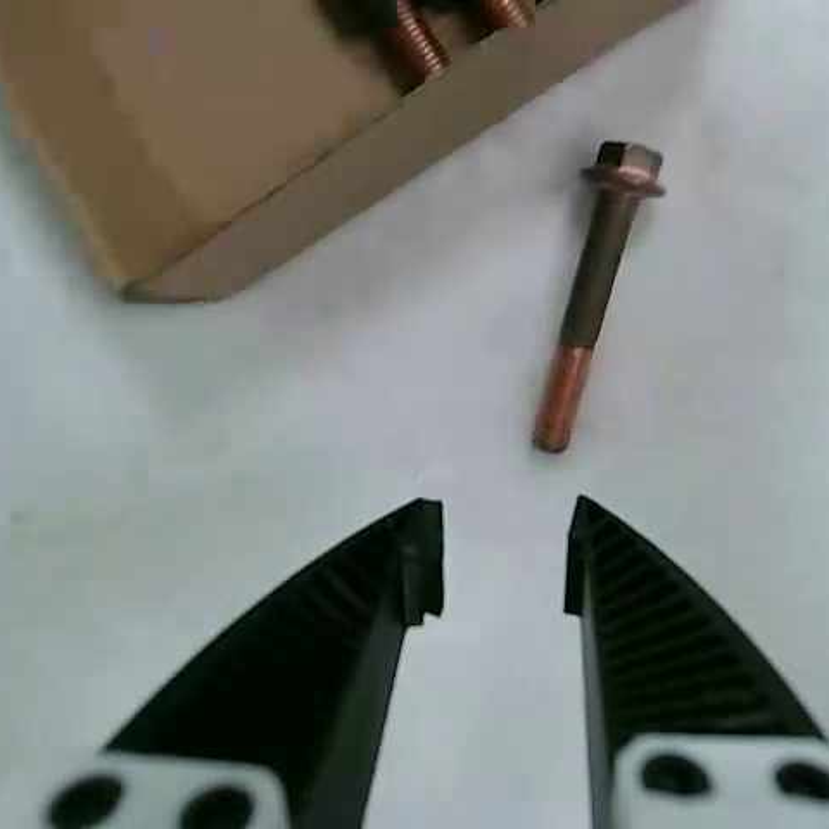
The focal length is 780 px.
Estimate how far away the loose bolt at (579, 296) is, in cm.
18.8
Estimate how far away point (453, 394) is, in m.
0.20
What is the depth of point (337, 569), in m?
0.11
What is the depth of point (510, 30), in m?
0.14
